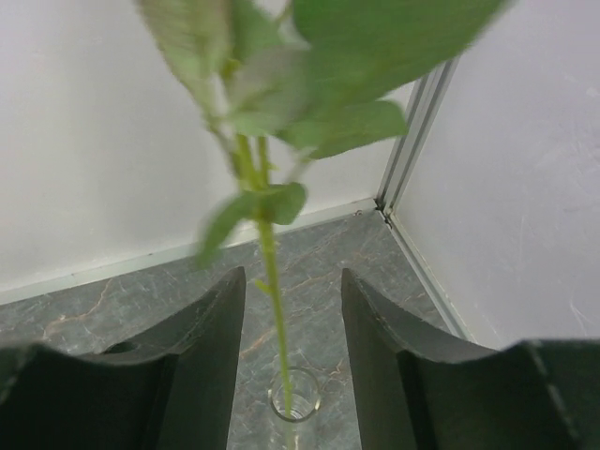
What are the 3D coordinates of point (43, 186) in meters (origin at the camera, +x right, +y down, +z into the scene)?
(-0.279, -0.044, 0.398)

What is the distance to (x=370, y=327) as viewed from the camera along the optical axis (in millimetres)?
93

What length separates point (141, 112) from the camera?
0.372m

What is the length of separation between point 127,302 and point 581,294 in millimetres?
529

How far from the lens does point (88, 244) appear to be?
48.7 centimetres

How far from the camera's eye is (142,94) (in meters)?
0.358

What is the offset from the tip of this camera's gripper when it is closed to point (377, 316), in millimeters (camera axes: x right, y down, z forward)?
(22, 2, -56)

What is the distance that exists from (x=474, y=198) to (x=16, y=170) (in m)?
0.521

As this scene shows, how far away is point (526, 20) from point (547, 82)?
0.063m

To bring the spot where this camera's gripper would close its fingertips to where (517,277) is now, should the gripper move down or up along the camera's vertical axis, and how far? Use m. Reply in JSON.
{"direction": "down", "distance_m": 0.039}

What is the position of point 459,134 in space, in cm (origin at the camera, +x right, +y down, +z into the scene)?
(20.4, -11.5, 46.0)

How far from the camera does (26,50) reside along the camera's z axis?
0.298 m

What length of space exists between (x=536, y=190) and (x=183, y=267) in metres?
0.454

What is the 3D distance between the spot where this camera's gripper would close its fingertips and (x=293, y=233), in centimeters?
43.3

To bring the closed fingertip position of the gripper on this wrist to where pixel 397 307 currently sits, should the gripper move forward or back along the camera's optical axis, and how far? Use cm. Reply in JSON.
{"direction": "back", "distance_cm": 4.8}

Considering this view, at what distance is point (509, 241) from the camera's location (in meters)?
0.425

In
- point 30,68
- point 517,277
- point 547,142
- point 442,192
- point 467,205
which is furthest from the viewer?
point 442,192

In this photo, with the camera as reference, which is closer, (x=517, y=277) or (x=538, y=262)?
(x=538, y=262)

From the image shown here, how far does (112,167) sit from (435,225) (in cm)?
44.2

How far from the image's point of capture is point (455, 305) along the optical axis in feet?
1.714

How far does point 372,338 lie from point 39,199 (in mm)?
448

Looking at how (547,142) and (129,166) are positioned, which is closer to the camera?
(547,142)

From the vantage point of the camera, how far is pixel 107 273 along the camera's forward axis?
0.518 meters

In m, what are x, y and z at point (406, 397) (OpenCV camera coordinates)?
(0.019, 0.030, 0.063)

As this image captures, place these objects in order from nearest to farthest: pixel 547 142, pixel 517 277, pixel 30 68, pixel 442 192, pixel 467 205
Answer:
pixel 30 68, pixel 547 142, pixel 517 277, pixel 467 205, pixel 442 192

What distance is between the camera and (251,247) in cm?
56.1
